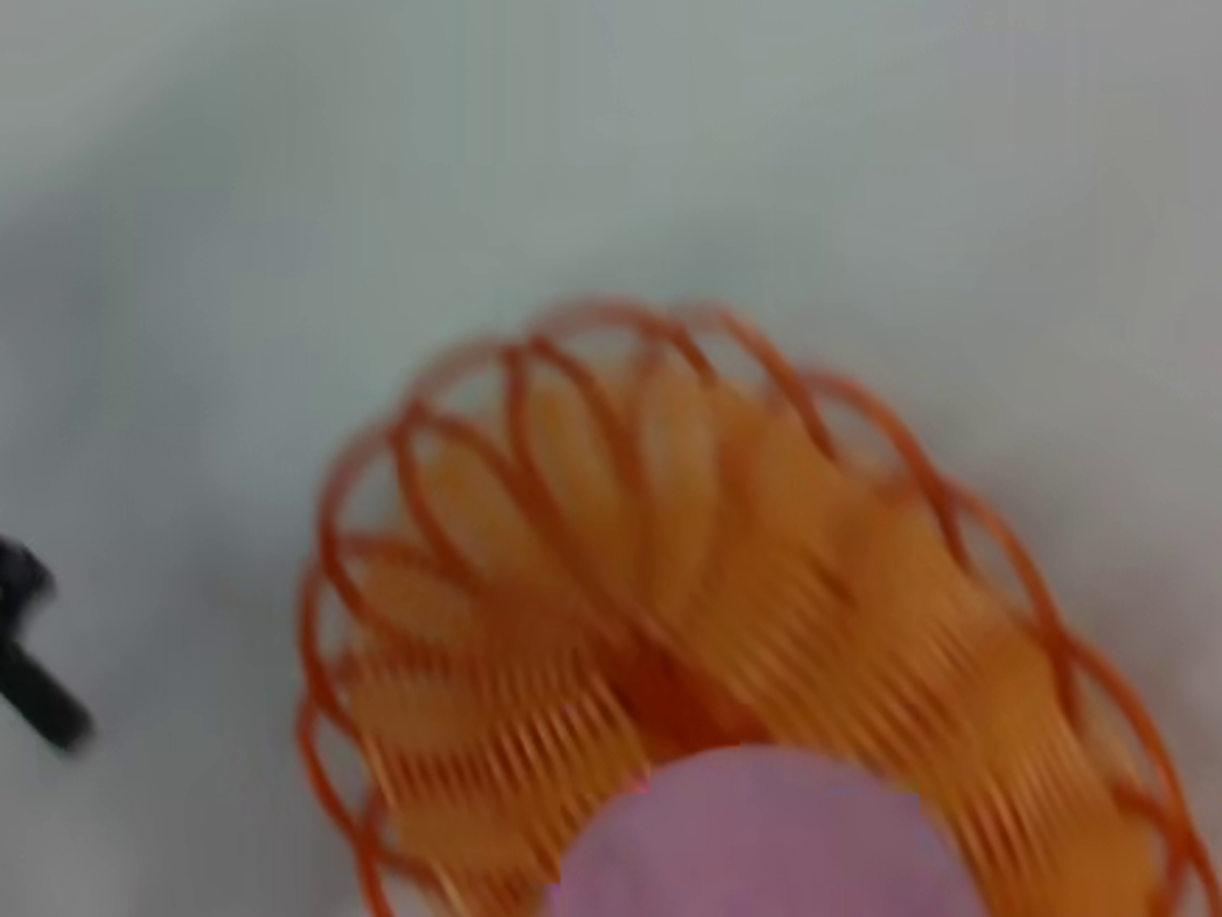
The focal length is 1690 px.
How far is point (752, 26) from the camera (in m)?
0.404
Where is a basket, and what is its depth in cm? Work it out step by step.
Pixel: (746, 640)
Endpoints: (301, 636), (1077, 636)
Apparent size = 1077 − 301 = 776 px
True size ≈ 14.0 cm
Depth = focal length × true size ÷ apparent size = 1690 × 14.0 ÷ 776 = 30.5 cm
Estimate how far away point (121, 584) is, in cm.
40.7
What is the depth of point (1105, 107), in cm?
35.4
